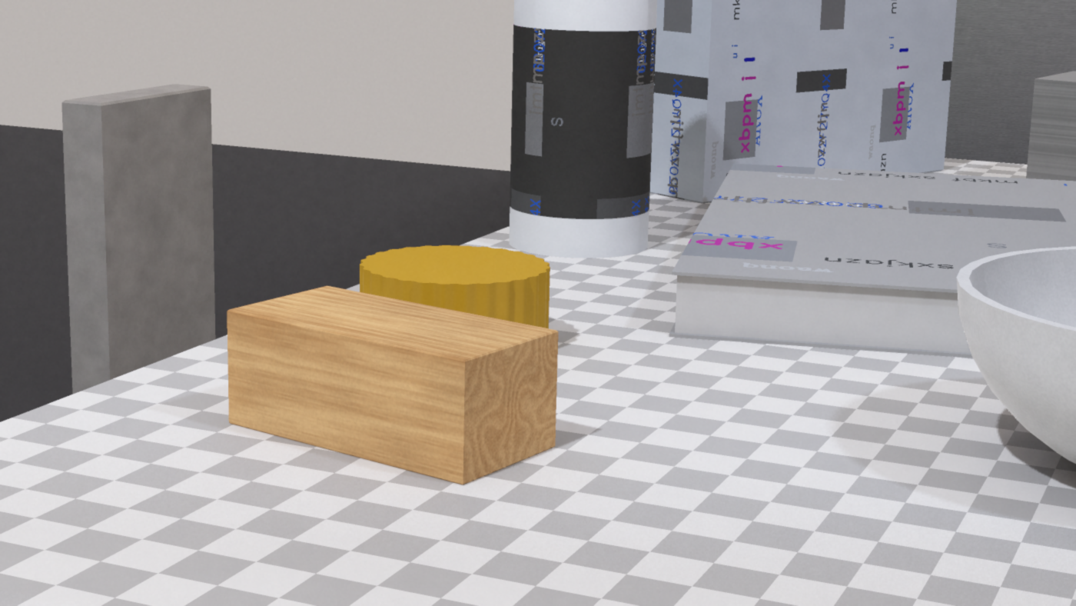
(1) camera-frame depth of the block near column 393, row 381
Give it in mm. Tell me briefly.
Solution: I'd say 409 millimetres.
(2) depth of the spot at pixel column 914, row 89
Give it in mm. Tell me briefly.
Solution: I'd say 874 millimetres.
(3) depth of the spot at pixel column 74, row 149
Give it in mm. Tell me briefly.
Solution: I'd say 2813 millimetres.
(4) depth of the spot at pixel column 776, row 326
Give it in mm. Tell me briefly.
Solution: I'd say 539 millimetres.
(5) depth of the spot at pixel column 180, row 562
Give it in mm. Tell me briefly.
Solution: I'd say 352 millimetres.
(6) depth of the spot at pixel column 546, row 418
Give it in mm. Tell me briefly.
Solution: I'd say 427 millimetres.
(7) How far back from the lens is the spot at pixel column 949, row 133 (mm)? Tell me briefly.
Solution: Somewhere near 2113 millimetres.
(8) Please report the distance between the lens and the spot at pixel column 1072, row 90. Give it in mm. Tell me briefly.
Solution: Depth: 814 millimetres.
